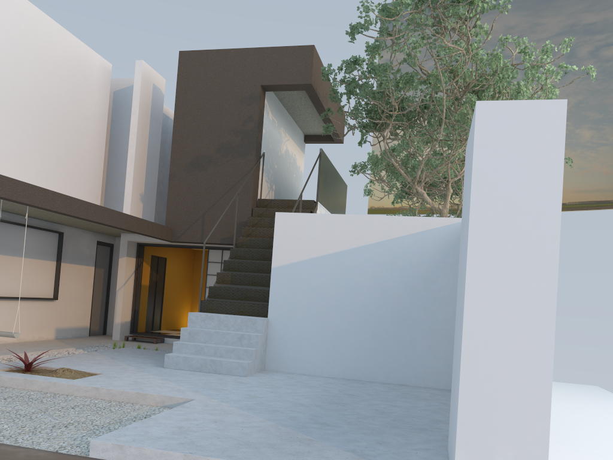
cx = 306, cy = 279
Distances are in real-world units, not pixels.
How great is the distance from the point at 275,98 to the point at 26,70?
456 centimetres

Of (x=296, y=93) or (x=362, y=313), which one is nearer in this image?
(x=362, y=313)

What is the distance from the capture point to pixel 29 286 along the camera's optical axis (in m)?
9.32

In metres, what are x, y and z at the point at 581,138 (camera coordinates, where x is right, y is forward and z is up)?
(9.50, 18.26, 4.88)

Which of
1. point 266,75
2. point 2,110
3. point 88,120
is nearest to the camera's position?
point 2,110

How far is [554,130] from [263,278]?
5.74 m

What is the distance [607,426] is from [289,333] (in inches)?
232

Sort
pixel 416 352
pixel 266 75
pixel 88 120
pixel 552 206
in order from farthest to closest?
pixel 88 120 → pixel 266 75 → pixel 416 352 → pixel 552 206

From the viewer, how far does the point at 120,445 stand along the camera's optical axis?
346 centimetres

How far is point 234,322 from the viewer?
742cm

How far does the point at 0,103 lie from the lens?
851 cm

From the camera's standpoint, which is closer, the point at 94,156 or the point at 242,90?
the point at 242,90

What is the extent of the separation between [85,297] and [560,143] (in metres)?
10.0

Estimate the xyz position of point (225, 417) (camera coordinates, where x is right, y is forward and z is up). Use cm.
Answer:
(-67, 442, -115)

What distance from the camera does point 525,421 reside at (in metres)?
2.91

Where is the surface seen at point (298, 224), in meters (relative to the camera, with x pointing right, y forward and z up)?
(-0.11, 7.45, 0.78)

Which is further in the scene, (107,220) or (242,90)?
(242,90)

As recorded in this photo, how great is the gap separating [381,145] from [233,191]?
13.2 metres

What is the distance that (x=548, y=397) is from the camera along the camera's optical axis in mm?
2885

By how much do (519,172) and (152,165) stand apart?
32.5ft

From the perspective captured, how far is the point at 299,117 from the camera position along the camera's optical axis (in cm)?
1208

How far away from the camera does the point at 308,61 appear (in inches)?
385

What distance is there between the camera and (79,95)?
10334 millimetres
